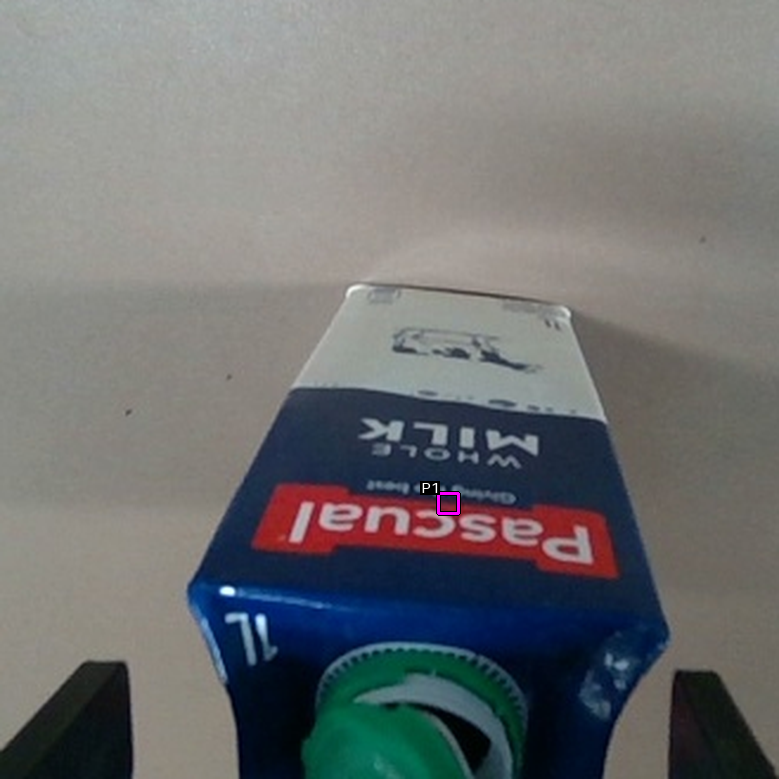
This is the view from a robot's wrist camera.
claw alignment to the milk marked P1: 0.8cm right, then 4.0cm up
